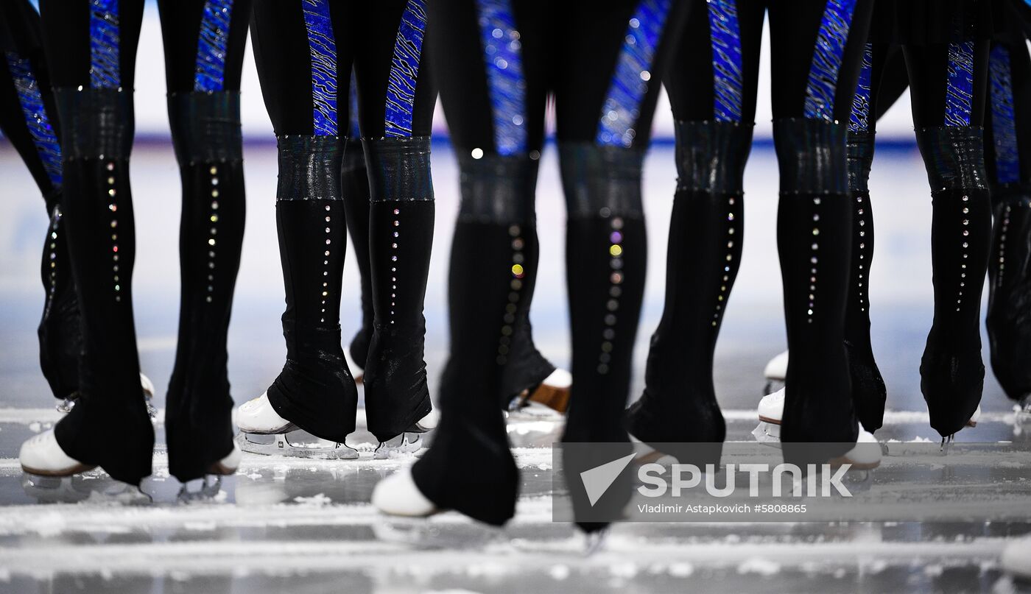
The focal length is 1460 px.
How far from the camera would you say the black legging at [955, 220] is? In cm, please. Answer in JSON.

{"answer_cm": 231.1}

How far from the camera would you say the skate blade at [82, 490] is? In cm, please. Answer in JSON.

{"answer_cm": 200.5}

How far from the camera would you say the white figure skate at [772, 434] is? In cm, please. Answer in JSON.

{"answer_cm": 234.0}

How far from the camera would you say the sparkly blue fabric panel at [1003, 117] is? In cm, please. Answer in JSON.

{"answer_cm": 254.9}

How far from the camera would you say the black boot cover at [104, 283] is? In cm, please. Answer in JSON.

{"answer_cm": 190.4}

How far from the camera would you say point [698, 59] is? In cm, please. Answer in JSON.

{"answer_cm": 200.1}

